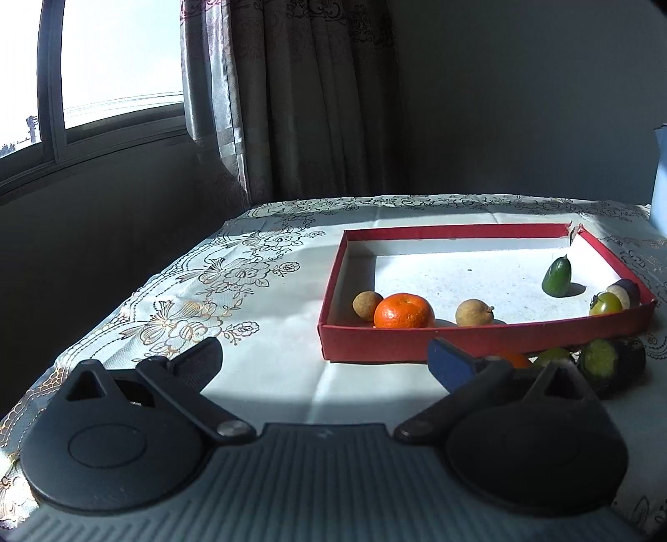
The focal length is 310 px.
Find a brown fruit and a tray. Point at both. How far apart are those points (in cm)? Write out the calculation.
Brown fruit: at (367, 302), depth ≈ 25.4 cm
Tray: at (499, 264), depth ≈ 32.0 cm
Gap across the image ≈ 17.0 cm
Depth gap = 32.0 - 25.4 = 6.6 cm
Distance = sqrt(gap across the image^2 + depth gap^2) = sqrt(17.0^2 + 6.6^2) = 18.2 cm
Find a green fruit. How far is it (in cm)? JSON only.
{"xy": [559, 275], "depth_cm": 24.3}
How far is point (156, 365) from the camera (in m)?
0.09
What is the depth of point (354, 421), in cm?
17.6
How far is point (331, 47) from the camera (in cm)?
79.3
